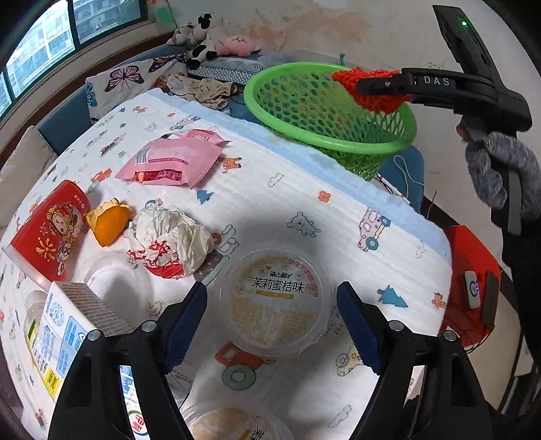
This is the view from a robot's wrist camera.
Which has the lower depth value, the spot at pixel (382, 303) or the spot at pixel (362, 352)? Return JSON.
Answer:
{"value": "spot at pixel (362, 352)"}
Determine whether the spot at pixel (286, 135) is located at a distance greater than 10 centimeters from the camera. Return JSON.
Answer:
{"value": true}
Compute the depth of the spot at pixel (263, 269) in camera coordinates. (Unit: centimetres) Return JSON.
Answer:
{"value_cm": 12.5}
From the camera's point of view, is the spot at pixel (312, 271) or the spot at pixel (278, 72) farther away? Return JSON.
Answer:
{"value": "spot at pixel (278, 72)"}
How far does the camera sit from the spot at pixel (299, 333)? (Unit: centimetres) Return JSON.
Answer:
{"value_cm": 10.7}
If you measured straight from the spot at pixel (382, 303) to the spot at pixel (299, 333) with a ruler, what would you get? (Unit: centimetres) Return JSON.
Answer:
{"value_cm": 8.4}
How far does the spot at pixel (278, 72) sit from the spot at pixel (263, 269)? (Unit: centimetres) Return JSON.
Answer:
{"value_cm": 36.0}
